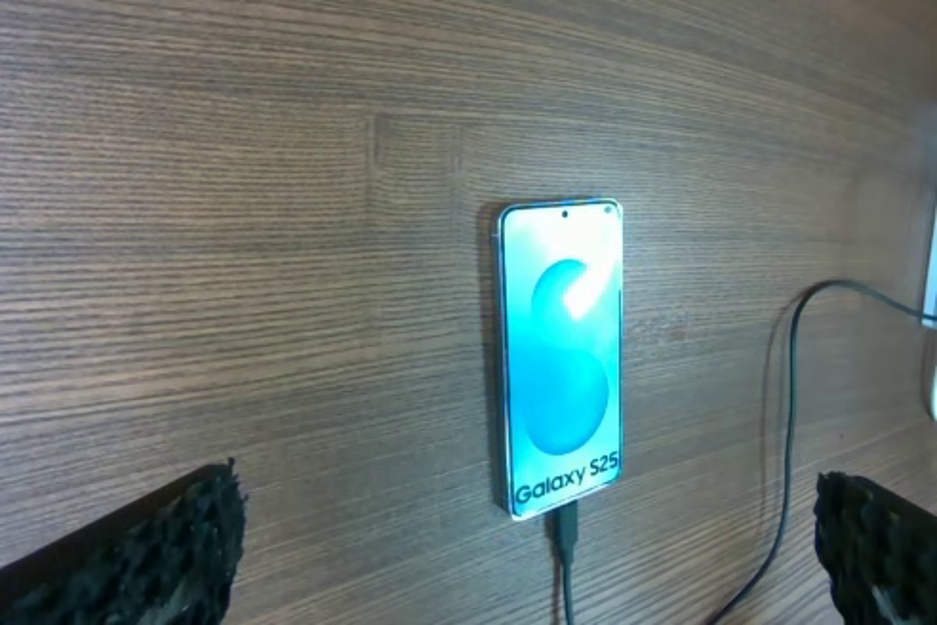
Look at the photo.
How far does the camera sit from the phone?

278 millimetres.

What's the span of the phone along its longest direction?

144 millimetres.

